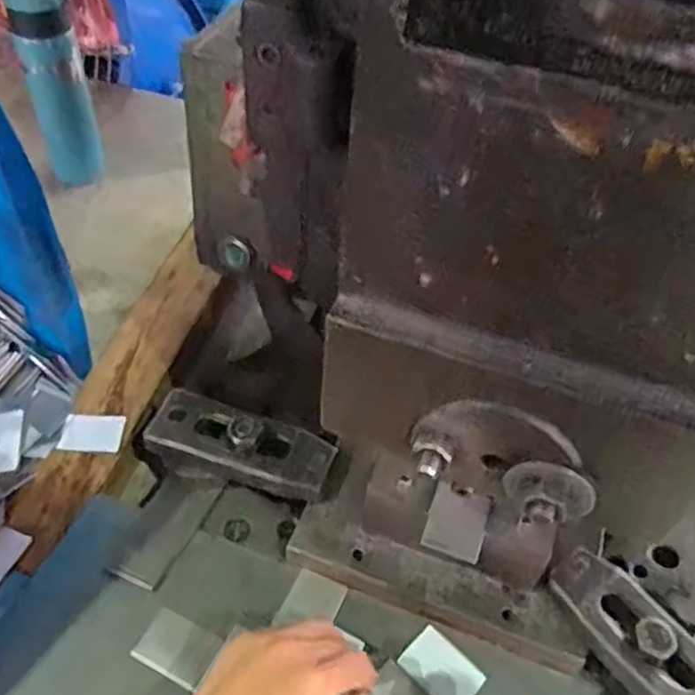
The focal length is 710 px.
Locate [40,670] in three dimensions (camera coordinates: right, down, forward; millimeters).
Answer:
(-191, 201, 444)

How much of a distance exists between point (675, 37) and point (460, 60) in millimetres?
59

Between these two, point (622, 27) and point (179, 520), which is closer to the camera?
point (622, 27)

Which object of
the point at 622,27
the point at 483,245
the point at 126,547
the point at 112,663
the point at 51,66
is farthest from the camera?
the point at 51,66

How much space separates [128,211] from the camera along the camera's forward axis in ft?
2.727

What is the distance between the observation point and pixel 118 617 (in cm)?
46.6

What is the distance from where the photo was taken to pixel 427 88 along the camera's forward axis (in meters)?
0.221

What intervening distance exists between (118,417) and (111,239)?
1.019ft

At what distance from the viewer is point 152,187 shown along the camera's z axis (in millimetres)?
833

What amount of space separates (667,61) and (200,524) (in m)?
0.426

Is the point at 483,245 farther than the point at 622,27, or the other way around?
the point at 483,245

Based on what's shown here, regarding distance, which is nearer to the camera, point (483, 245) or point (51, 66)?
point (483, 245)

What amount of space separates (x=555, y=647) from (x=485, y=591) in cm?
5.4

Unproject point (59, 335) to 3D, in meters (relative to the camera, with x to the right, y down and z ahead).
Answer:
(-0.235, -0.010, 0.582)

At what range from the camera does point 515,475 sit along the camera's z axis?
30.9 cm

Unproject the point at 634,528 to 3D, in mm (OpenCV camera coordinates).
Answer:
(215, 135, 534)

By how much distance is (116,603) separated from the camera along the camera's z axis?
471 millimetres

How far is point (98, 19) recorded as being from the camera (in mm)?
1077

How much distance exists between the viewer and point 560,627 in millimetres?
457

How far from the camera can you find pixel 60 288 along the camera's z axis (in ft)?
1.847

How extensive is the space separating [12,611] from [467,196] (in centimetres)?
41.3

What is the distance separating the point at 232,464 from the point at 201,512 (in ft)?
0.159

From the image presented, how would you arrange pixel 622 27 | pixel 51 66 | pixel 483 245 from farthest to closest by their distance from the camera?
pixel 51 66 → pixel 483 245 → pixel 622 27
